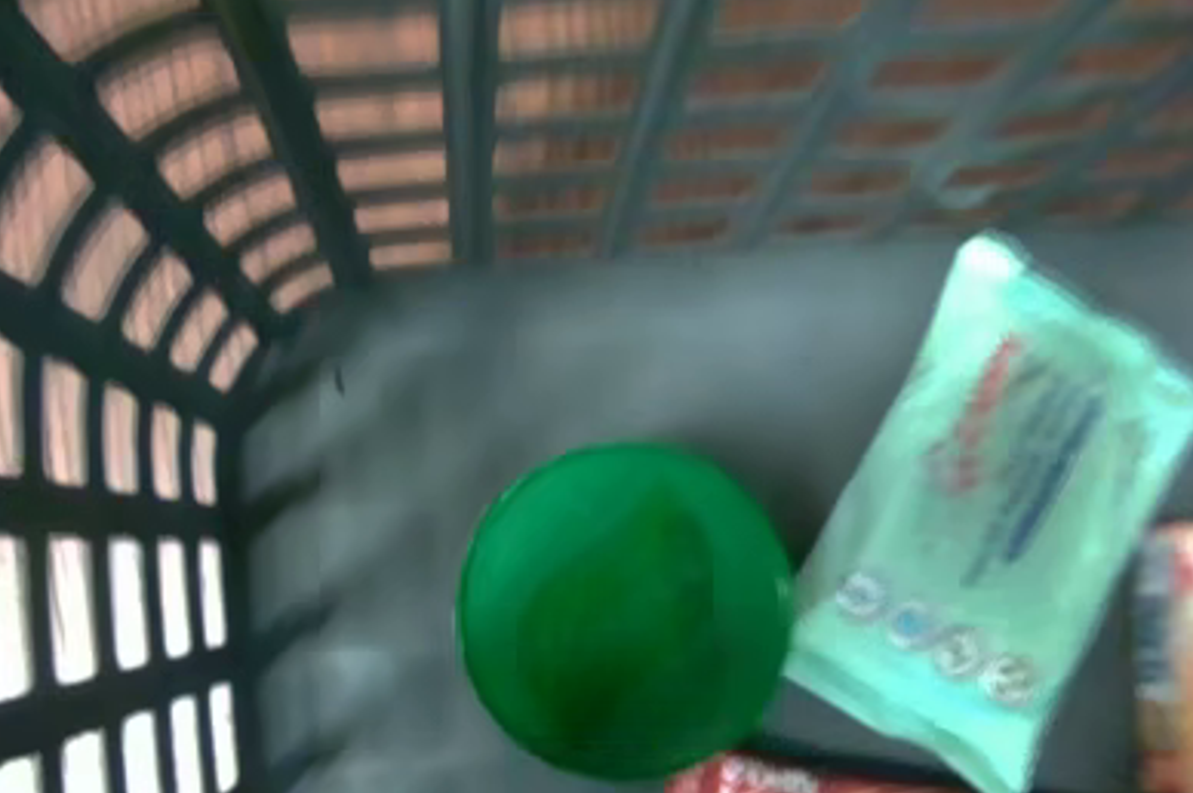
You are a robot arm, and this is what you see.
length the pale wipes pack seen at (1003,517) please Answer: 12.8 cm
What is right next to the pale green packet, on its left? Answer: The round green object
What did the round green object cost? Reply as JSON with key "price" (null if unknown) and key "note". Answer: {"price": null, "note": "can't tell from the photo"}
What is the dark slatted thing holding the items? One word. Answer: Basket
